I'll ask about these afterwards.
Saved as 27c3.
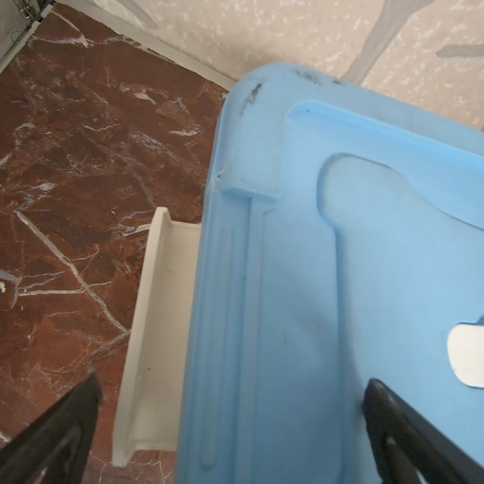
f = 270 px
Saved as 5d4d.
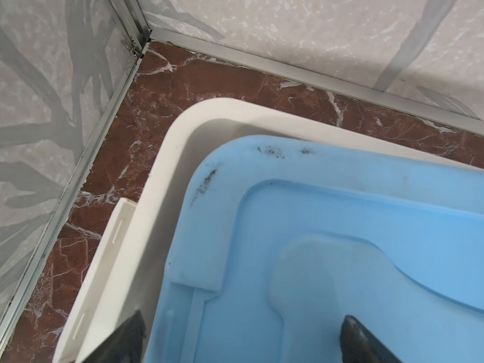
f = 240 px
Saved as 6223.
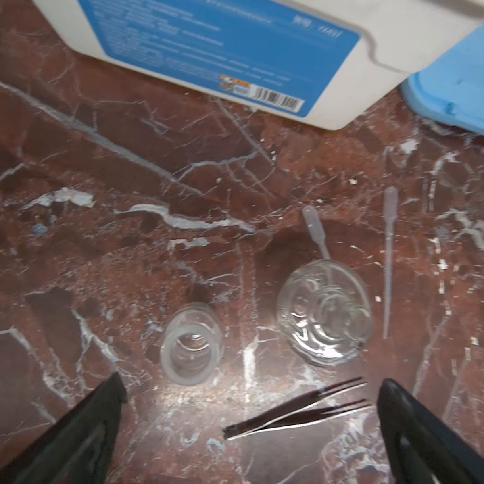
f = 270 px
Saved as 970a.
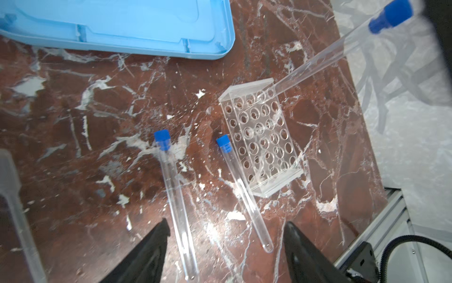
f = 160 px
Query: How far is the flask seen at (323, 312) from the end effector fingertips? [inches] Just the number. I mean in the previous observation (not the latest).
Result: 4.7
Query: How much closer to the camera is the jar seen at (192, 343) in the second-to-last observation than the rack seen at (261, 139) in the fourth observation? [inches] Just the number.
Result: 2.7
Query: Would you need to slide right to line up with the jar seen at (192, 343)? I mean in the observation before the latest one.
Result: No
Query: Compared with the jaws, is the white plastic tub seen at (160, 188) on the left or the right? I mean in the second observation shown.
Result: left
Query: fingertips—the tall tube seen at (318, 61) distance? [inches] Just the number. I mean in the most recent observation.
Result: 6.7
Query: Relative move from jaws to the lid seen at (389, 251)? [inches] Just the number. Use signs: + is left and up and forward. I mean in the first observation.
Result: (-2.8, +1.2, +1.7)
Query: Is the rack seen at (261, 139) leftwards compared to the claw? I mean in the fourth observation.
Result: No
